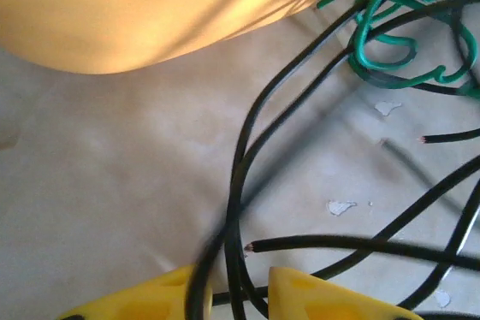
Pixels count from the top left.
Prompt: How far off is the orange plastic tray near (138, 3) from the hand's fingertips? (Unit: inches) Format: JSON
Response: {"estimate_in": 2.9}

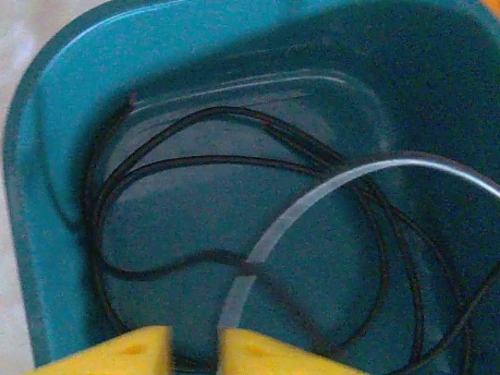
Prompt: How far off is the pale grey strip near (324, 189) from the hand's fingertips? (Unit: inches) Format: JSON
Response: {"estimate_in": 4.6}

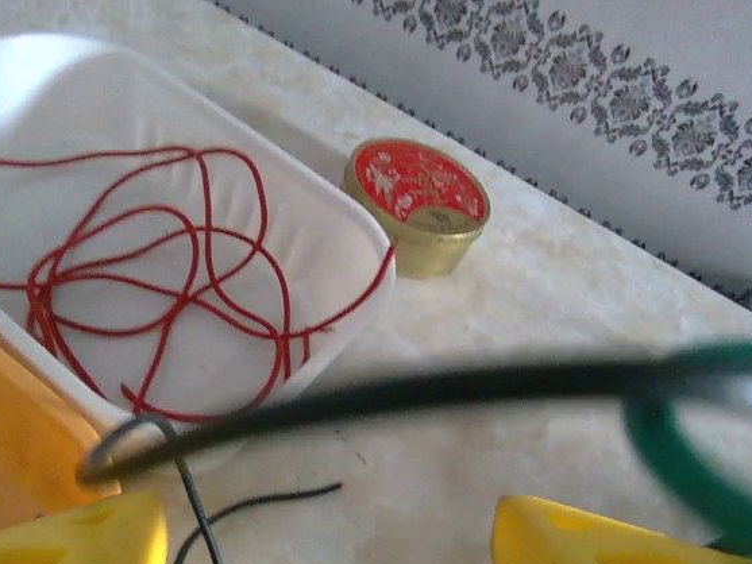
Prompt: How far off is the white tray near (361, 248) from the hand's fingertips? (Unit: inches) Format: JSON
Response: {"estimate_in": 7.3}

